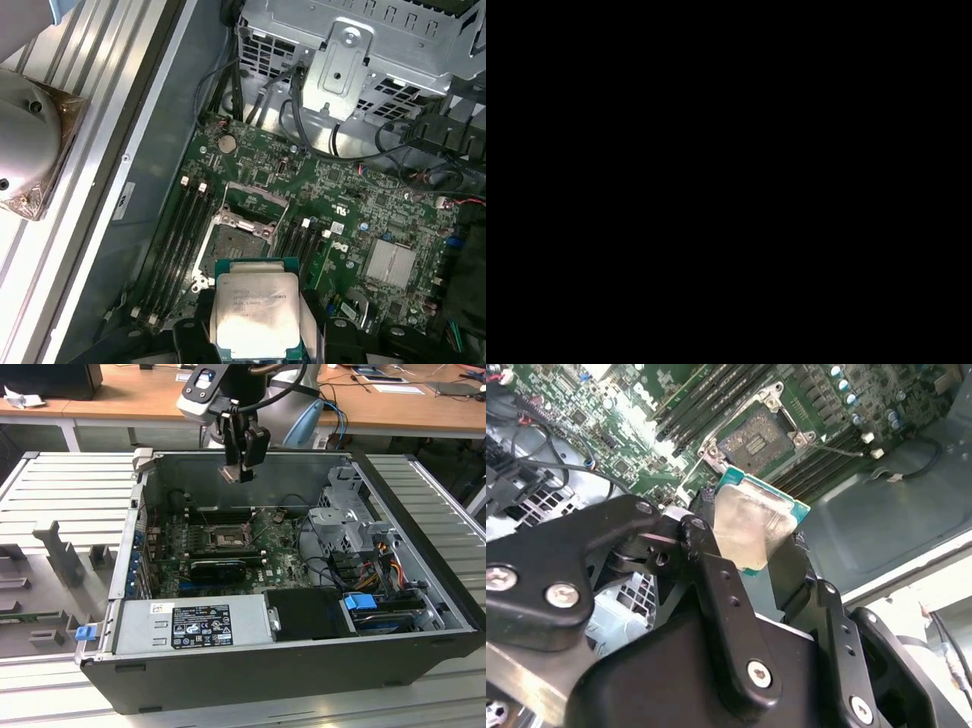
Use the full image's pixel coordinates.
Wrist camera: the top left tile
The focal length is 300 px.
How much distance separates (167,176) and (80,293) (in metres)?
0.149

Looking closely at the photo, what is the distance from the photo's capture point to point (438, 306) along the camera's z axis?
0.314 metres

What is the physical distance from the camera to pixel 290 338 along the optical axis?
0.152 m

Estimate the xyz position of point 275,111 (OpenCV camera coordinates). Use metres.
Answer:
(0.040, -0.087, 0.354)

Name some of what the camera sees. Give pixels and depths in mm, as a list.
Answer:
- cpu cover [259,191]: 332 mm

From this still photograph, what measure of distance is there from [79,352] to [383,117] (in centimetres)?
38.1

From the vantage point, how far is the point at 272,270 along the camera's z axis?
162 millimetres

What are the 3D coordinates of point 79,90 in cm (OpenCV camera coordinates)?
(-19.9, -11.7, 36.8)

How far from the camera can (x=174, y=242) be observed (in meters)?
0.328

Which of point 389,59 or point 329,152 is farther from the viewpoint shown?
point 329,152

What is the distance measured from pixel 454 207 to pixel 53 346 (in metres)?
0.385

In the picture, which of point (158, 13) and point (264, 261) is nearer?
point (264, 261)

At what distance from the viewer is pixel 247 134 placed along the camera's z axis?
1.110ft

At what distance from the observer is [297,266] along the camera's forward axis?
0.165 meters

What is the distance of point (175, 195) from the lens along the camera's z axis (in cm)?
33.4

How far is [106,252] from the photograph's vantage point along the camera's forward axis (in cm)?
22.8

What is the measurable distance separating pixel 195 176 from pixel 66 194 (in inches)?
6.40
